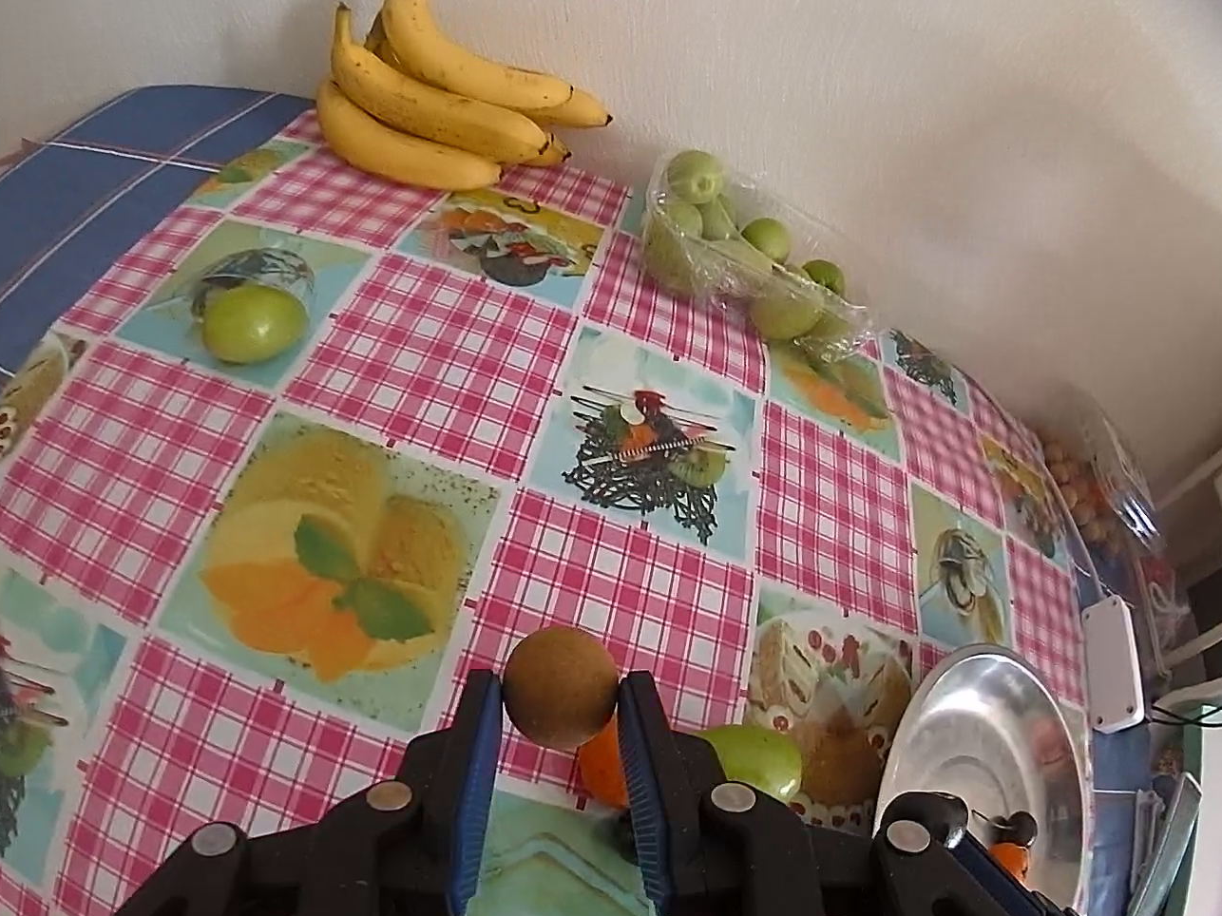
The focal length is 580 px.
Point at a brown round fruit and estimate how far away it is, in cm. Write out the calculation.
Pixel: (561, 676)
Edge pixels: (544, 747), (574, 628)
Size in the image = √((574 − 544)² + (747 − 628)²) = 123 px
Actual size ≈ 2.6 cm
Distance from the camera = focal length × actual size / size in the image = 580 × 2.6 / 123 = 12.3 cm
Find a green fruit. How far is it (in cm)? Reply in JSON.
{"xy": [249, 324], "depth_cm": 22.9}
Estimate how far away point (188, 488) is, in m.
0.21
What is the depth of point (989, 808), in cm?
24.7
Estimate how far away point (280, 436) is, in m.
0.24
